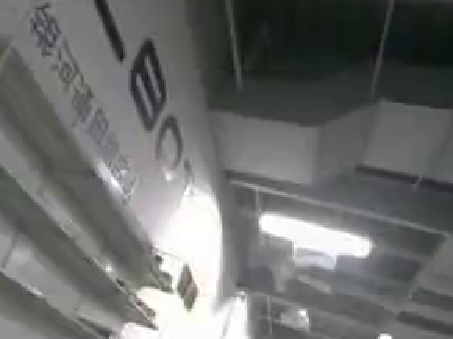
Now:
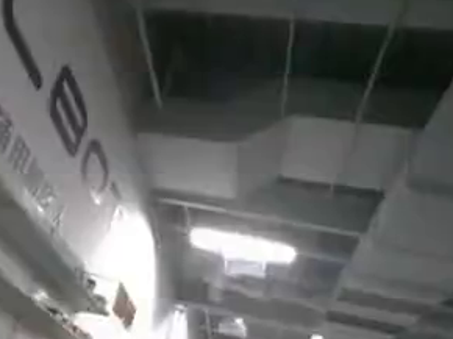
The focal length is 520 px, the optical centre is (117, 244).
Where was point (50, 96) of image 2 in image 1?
[132, 68]
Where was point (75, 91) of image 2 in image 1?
[156, 65]
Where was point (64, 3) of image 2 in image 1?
out of view
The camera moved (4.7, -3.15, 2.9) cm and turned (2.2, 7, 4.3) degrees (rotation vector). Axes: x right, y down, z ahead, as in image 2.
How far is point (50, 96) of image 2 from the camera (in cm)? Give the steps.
Match in image 1: (132, 68)
Lens distortion: small
Without the rotation = (132, 68) rotated by (-2.2, -7, -4.3) degrees = (56, 91)
Disparity in x = 56 - 50 = 6 px, too small to triangulate
Depth by eye ~ 329.8 cm
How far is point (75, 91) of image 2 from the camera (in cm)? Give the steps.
Match in image 1: (156, 65)
Lens distortion: small
Without the rotation = (156, 65) rotated by (-2.2, -7, -4.3) degrees = (80, 87)
Disparity in x = 80 - 75 = 5 px, too small to triangulate
Depth by eye ~ 364.0 cm
